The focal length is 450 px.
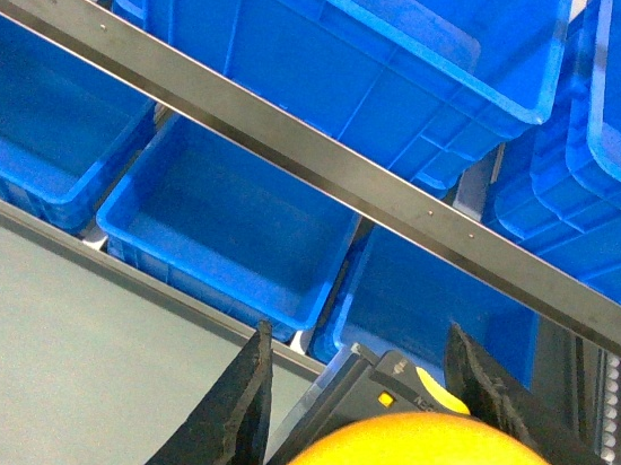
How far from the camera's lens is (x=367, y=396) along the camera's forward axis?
85mm

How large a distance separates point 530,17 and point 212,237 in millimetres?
694

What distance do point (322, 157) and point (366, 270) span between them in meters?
0.579

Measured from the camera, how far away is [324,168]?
20.89 inches

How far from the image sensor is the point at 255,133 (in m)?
0.524

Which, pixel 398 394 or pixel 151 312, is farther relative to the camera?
pixel 151 312

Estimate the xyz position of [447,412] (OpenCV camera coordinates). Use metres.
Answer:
(0.028, 0.037, 0.090)

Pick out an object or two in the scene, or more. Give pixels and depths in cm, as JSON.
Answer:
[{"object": "yellow button", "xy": [433, 463], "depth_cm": 6.1}]

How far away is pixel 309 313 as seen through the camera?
82.9 centimetres

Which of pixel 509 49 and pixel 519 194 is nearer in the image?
pixel 519 194

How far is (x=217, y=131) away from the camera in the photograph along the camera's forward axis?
0.550m

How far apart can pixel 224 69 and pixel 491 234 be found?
34.5cm

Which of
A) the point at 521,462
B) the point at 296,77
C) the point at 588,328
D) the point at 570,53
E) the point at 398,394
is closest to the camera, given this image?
the point at 521,462

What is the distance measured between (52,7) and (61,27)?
0.077 ft

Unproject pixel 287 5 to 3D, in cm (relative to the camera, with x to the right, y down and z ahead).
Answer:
(-2.0, -19.1, 38.0)

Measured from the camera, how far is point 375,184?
0.520m

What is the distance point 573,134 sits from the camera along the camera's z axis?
0.434 meters

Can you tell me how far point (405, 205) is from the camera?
53.1 centimetres
